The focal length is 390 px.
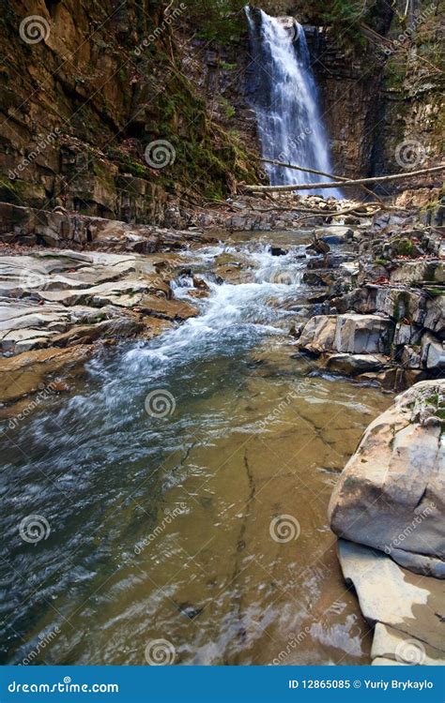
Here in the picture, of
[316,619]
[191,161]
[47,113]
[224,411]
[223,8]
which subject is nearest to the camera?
[316,619]

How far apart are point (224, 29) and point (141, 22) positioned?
537 inches

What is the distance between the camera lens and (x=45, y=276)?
7.73 m

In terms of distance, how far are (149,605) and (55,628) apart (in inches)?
20.8

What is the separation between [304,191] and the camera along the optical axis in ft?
84.5

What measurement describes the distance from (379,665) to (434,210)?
10527 mm

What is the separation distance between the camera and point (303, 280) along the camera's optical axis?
355 inches

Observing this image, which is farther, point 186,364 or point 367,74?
point 367,74

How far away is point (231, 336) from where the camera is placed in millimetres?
7031

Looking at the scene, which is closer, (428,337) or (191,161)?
(428,337)

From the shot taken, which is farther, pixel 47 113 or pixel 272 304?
pixel 47 113

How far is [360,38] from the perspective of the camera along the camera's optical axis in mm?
26422

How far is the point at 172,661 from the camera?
205cm

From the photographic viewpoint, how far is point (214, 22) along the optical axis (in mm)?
24516

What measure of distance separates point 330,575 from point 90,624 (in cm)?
145

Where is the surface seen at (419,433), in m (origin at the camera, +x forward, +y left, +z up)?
(2.68, -1.34, -0.56)

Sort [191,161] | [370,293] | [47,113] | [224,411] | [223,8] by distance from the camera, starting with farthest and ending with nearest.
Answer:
[223,8] → [191,161] → [47,113] → [370,293] → [224,411]

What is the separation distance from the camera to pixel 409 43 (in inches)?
960

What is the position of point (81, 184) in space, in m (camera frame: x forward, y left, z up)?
(11.02, 3.95, 4.68)

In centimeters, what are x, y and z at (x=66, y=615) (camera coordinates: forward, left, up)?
(232, 92, -155)

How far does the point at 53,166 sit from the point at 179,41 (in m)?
19.4

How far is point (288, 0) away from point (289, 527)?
113ft

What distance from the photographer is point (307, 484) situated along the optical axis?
3.29 metres
